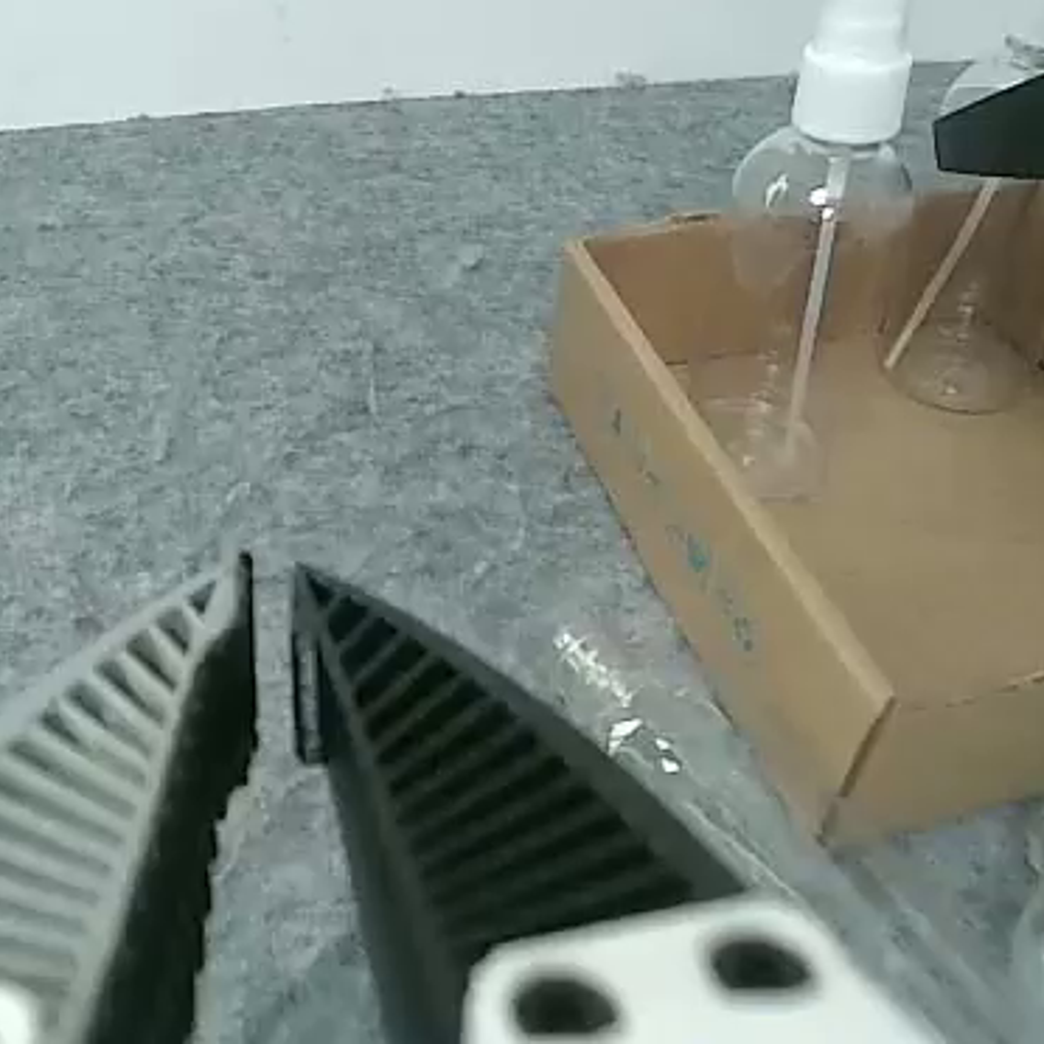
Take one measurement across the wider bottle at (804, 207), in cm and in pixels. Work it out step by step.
Real size ≈ 3.6 cm
Edge pixels: (734, 184), (889, 236)
Apparent size = √((889 − 734)² + (236 − 184)²) = 163 px
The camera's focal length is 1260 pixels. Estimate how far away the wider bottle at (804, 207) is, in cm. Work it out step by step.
Distance = focal length × real size / apparent size = 1260 × 3.6 / 163 = 27.8 cm
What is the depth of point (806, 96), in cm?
27.3
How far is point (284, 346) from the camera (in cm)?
38.5
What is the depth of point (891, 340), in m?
0.389
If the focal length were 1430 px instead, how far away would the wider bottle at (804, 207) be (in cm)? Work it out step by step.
Distance = focal length × real size / apparent size = 1430 × 3.6 / 163 = 31.6 cm
